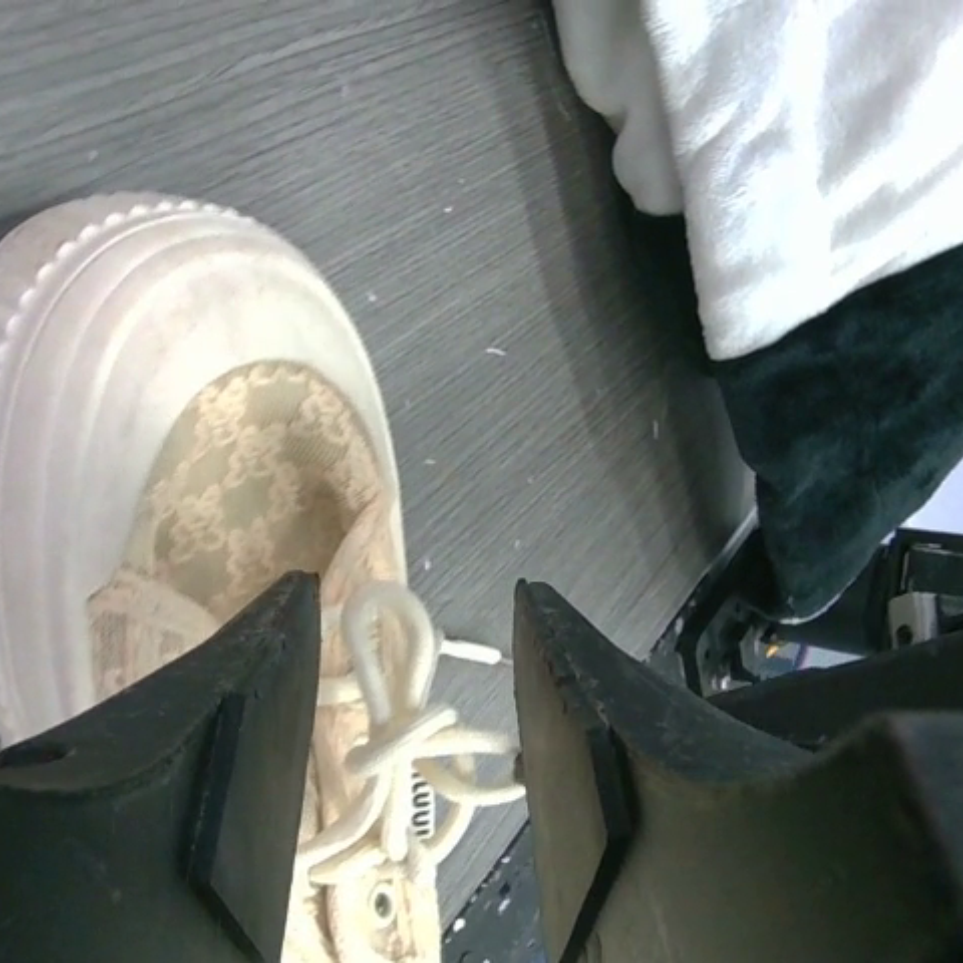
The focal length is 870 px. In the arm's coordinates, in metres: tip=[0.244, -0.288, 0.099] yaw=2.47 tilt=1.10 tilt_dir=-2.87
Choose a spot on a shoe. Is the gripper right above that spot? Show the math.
Shoe: pixel (159, 410)
Where the gripper would land: (233, 561)
Error right in the picture ≈ -0.029 m
Error up in the picture ≈ 0.030 m
Picture right, in the arm's axes = (cos(yaw), sin(yaw)) = (cos(2.47), sin(2.47)) = (-0.783, 0.622)
Picture up, in the arm's axes = (-sin(yaw), cos(yaw)) = (-0.622, -0.783)
Move = error right * picture right + error up * picture up = -0.029 * (-0.783, 0.622) + 0.030 * (-0.622, -0.783) = (0.004, -0.042) m
New position = tip + move = (0.244, -0.288) + (0.004, -0.042) = (0.248, -0.330) m
Distance to move = sqrt(0.004^2 + (-0.042)^2) = 0.042 m
Lined up (within 0.02 m)? 0.042 >= 0.02, so no
